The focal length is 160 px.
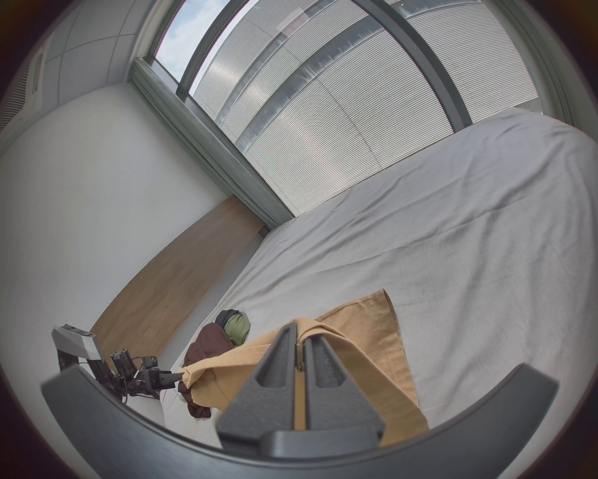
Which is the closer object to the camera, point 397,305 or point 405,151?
point 397,305

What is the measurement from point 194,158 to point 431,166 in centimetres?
167.3

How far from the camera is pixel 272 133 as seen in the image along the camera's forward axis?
1.029m

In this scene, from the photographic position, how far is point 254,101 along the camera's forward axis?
921 millimetres

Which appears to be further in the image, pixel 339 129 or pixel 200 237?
pixel 200 237

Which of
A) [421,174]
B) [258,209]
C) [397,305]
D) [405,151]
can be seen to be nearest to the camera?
[397,305]

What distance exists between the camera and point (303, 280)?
0.514m

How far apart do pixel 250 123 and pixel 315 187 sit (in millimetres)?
702

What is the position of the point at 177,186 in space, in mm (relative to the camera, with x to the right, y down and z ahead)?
(-937, -414, 1041)

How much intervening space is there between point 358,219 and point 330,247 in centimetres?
15.1

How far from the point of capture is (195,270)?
92.4cm

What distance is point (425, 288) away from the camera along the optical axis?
0.754ft

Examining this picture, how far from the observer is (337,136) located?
0.908 meters

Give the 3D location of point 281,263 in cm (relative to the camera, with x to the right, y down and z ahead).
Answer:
(-7.6, 10.8, 73.5)

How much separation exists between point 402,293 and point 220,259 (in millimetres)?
1100

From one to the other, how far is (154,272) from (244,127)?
1196 millimetres

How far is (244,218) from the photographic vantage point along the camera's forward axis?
4.362 ft

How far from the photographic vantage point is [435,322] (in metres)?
0.178

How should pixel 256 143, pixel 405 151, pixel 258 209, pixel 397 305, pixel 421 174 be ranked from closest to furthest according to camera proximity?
pixel 397 305 < pixel 421 174 < pixel 405 151 < pixel 256 143 < pixel 258 209

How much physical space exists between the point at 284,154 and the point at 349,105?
0.555 meters

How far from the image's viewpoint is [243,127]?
1.072 metres

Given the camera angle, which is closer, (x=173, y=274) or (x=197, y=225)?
(x=173, y=274)

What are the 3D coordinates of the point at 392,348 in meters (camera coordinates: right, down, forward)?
(0.138, 0.158, 0.188)
